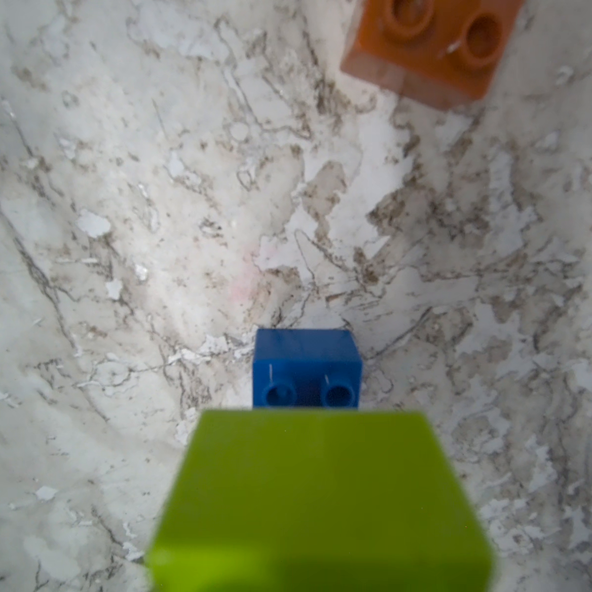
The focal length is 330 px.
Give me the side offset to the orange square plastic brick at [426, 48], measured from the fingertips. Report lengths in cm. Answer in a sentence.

Laterally, the orange square plastic brick at [426, 48] lies away from the gripper tips by 2.7 cm right.

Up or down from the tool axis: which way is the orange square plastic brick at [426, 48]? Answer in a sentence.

For pointing at the orange square plastic brick at [426, 48], the required vertical shift in the gripper frame is up.

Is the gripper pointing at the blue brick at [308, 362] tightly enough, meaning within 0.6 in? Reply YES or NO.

NO

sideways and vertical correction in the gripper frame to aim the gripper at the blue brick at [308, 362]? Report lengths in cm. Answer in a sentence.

The alignment correction needed for the blue brick at [308, 362] in the gripper frame is 0.3 cm right and 3.0 cm up.

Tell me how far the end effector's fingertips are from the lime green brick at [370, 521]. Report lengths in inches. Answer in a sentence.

The lime green brick at [370, 521] lies roughly 2.1 in from the fingertips.

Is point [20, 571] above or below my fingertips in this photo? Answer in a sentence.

In the photo, point [20, 571] is below the fingertips.

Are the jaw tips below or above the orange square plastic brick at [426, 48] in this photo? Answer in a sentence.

The jaw tips appear below the orange square plastic brick at [426, 48] in the photo.

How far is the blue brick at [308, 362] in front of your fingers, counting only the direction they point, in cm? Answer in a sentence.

Projected onto the approach axis, the distance from the fingertips to the blue brick at [308, 362] comes to 1.3 cm.

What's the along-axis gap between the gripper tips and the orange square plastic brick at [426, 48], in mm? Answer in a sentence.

The axial distance from the jaws to the orange square plastic brick at [426, 48] is 22 mm.

